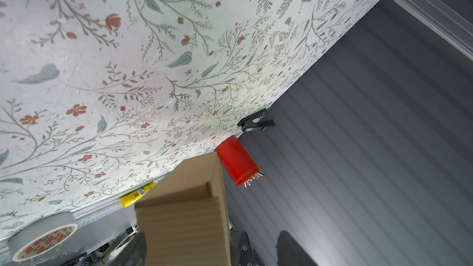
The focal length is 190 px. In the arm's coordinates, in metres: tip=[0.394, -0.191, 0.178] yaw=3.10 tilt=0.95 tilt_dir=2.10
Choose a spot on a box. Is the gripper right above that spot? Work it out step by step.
Box: pixel (182, 211)
Where the gripper would land: (82, 38)
Offset right in the image ≈ -0.005 m, ignoring height (the point only appears right of the landing spot because of the viewpoint)
Offset up in the image ≈ -0.012 m
Image right, in the arm's axes = (cos(yaw), sin(yaw)) = (cos(3.10), sin(3.10)) = (-0.999, 0.042)
Image up, in the arm's axes = (-sin(yaw), cos(yaw)) = (-0.042, -0.999)
Move = offset right × image right + offset up × image up = -0.005 × (-0.999, 0.042) + (-0.012) × (-0.042, -0.999) = (0.005, 0.012) m
New position = tip + move = (0.394, -0.191) + (0.005, 0.012) = (0.399, -0.179) m
Distance to move = √(0.005² + 0.012²) = 0.013 m
Lined up (within 0.02 m)? 0.013 < 0.02, so yes
